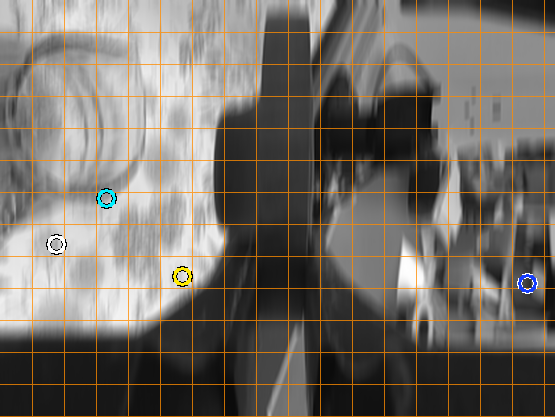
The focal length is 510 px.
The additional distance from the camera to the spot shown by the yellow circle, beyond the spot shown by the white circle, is 0.101 m.
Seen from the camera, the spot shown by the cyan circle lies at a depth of 0.371 m.
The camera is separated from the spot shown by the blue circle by 3.807 m.
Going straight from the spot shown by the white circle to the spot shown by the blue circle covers 4.047 m.
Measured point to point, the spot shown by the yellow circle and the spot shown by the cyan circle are 0.102 m apart.
